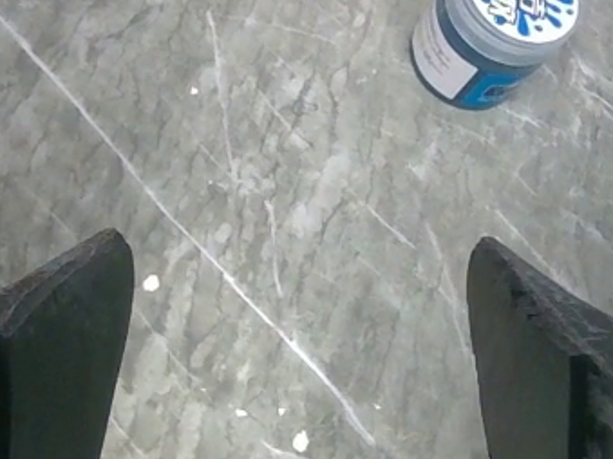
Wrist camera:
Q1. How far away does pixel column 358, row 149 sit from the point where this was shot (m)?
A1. 0.394 m

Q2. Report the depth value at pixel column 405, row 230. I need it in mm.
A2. 387 mm

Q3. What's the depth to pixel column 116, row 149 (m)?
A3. 0.365 m

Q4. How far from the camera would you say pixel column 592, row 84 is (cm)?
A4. 43.9 cm

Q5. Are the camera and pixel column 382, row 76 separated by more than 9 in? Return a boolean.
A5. True

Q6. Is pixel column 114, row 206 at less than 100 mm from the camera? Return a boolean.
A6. False

